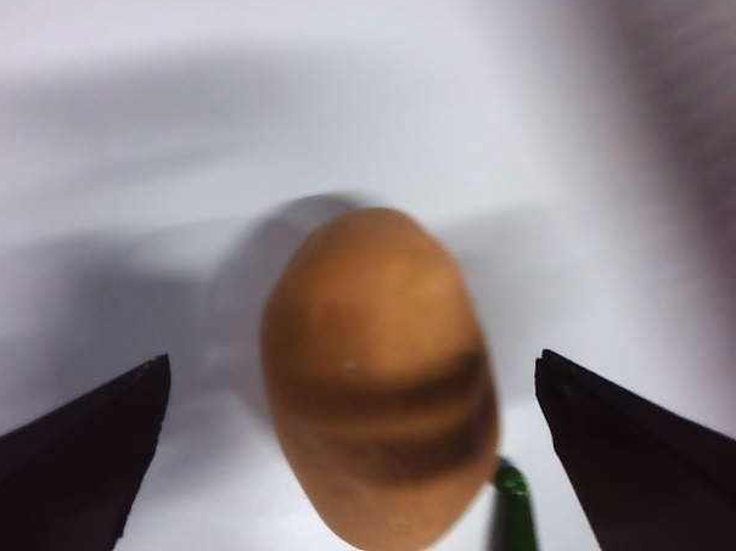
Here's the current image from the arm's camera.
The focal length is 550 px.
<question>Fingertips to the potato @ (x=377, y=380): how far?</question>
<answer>0.7 centimetres.</answer>
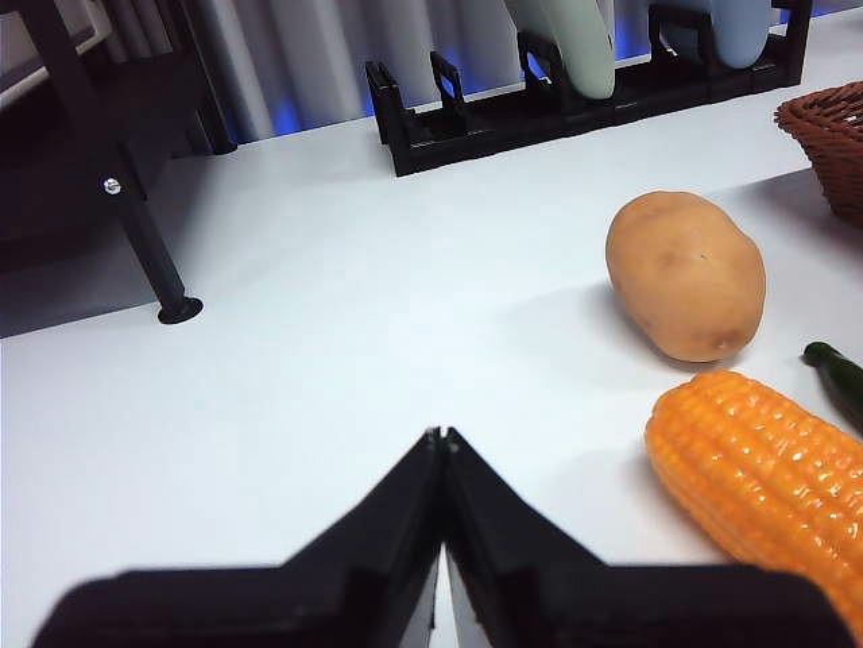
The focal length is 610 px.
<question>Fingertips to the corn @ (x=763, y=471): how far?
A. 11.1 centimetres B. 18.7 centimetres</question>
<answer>A. 11.1 centimetres</answer>
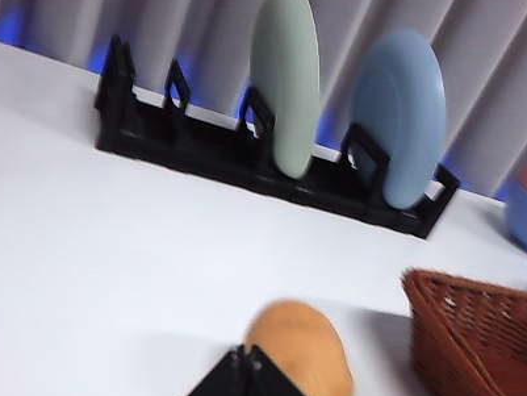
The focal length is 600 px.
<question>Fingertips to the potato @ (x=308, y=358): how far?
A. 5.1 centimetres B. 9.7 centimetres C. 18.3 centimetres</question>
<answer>C. 18.3 centimetres</answer>
